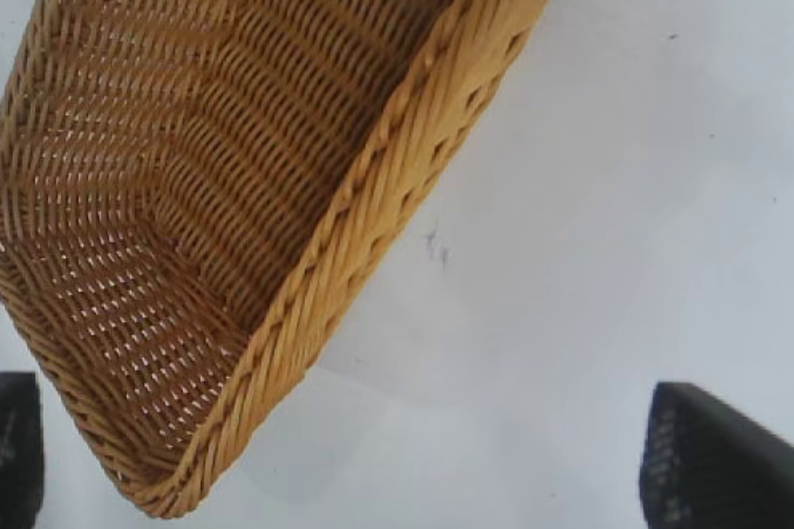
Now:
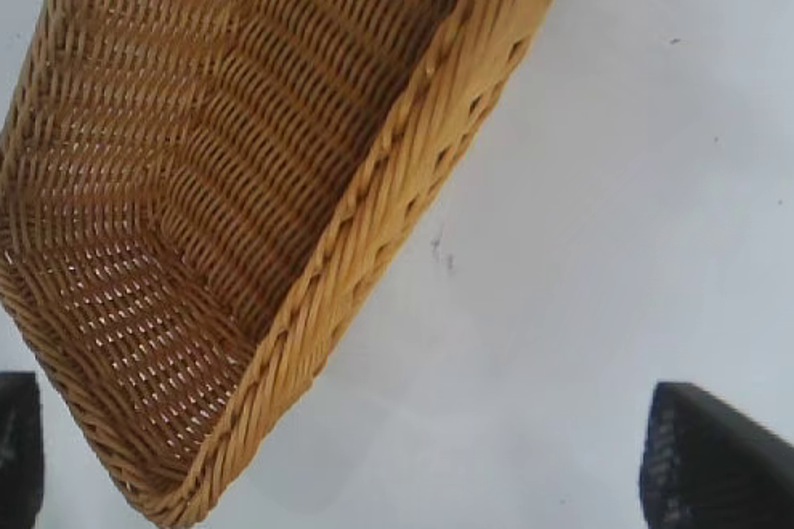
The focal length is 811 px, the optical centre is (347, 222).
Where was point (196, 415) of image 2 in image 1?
[188, 406]
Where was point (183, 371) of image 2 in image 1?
[176, 361]
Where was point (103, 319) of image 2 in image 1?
[96, 309]
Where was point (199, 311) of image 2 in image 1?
[192, 302]
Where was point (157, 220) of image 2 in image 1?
[152, 210]
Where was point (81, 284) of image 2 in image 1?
[73, 273]
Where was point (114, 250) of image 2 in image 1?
[108, 240]
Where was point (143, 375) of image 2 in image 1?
[135, 365]
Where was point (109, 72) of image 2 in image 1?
[105, 60]
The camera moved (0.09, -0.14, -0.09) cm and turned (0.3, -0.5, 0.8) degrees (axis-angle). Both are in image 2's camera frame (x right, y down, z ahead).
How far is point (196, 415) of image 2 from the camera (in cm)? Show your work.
In image 1: (188, 406)
Lens distortion: small
Corrected for the turn = (188, 406) rotated by (-0.3, 0.5, -0.8) degrees = (198, 412)
Disparity in y = 412 - 415 = -3 px, too small to triangulate
Depth: about 35.1 cm
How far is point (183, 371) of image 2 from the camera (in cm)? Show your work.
In image 1: (176, 361)
Lens distortion: small
Corrected for the turn = (176, 361) rotated by (-0.3, 0.5, -0.8) degrees = (185, 367)
Disparity in y = 367 - 371 = -4 px, too small to triangulate
Depth: about 36.8 cm
